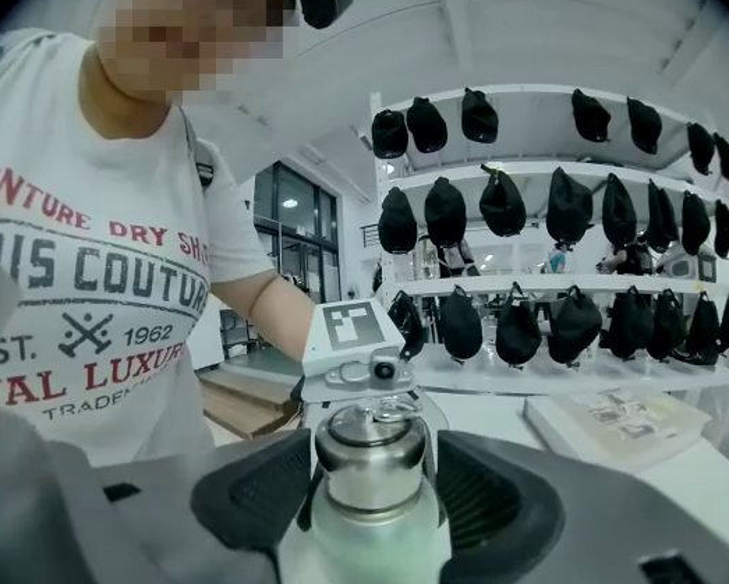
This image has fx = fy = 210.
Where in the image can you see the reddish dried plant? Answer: reddish dried plant not found
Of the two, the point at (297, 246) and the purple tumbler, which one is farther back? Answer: not in frame
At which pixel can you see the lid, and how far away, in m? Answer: (370, 464), 0.07 meters
